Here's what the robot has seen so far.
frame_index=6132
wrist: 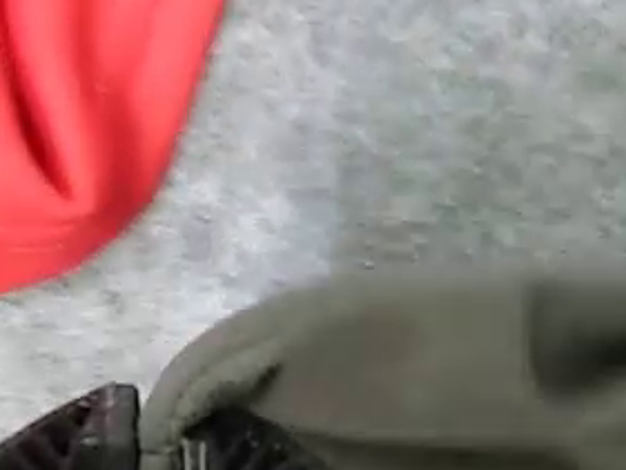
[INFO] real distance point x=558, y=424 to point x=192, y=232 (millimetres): 68
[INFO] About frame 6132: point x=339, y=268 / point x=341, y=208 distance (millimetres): 11
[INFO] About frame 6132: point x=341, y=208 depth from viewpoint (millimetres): 178
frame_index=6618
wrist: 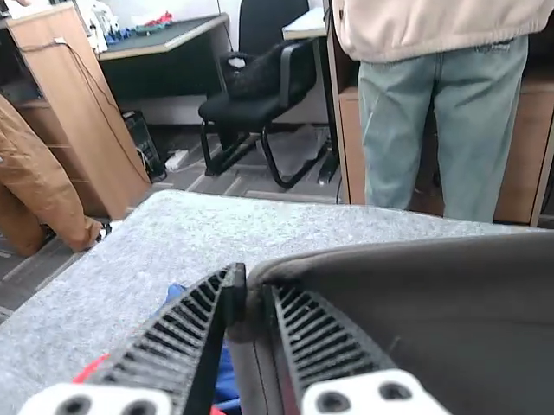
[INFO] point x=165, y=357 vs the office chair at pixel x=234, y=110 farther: office chair at pixel x=234, y=110
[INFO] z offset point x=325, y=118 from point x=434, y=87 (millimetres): 1264
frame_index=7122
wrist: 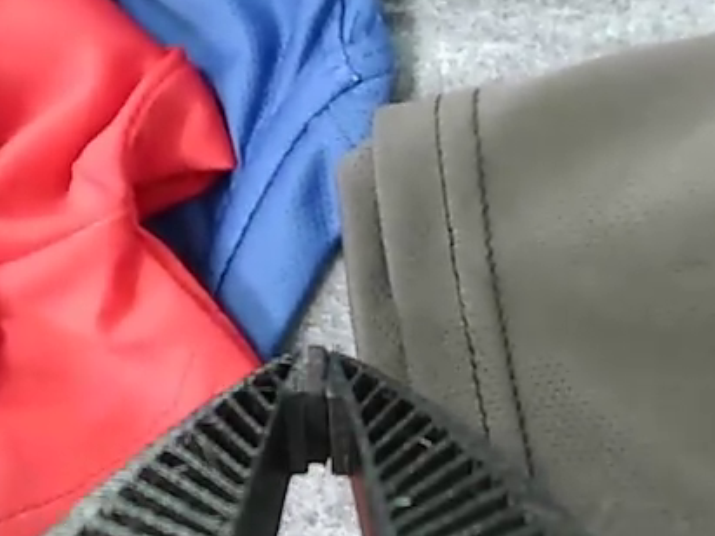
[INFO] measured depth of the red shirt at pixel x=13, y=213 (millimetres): 136
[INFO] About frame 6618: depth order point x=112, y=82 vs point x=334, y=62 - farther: point x=112, y=82
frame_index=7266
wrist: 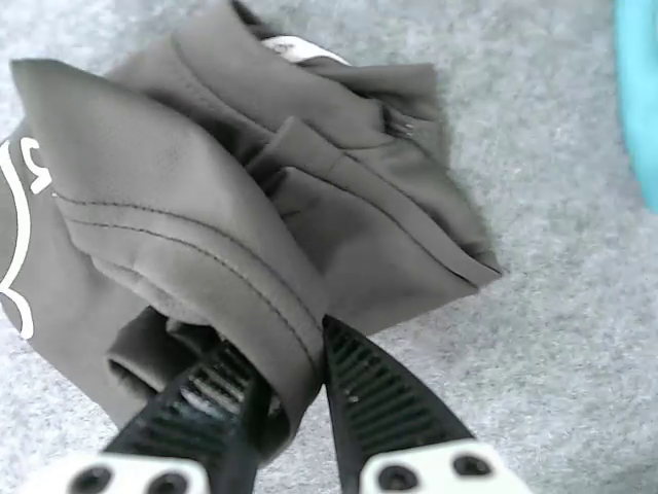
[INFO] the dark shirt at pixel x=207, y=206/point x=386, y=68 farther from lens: point x=386, y=68
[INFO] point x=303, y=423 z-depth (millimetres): 220
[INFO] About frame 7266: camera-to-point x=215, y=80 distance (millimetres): 148
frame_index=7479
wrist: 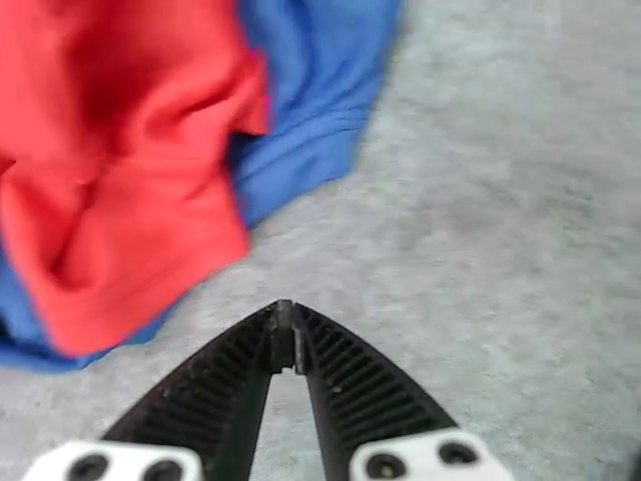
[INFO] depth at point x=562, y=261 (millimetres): 182
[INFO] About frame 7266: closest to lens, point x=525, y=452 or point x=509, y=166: point x=509, y=166
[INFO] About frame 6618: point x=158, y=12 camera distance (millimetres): 2128
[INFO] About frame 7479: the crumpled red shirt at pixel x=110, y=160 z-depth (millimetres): 147
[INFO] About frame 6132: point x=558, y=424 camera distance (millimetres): 168
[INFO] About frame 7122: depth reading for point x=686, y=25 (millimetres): 131
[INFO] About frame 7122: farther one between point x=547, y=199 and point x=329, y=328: point x=329, y=328
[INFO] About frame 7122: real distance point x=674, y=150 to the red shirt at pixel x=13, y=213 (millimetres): 110
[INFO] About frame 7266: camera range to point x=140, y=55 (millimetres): 151
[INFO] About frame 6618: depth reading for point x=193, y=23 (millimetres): 1991
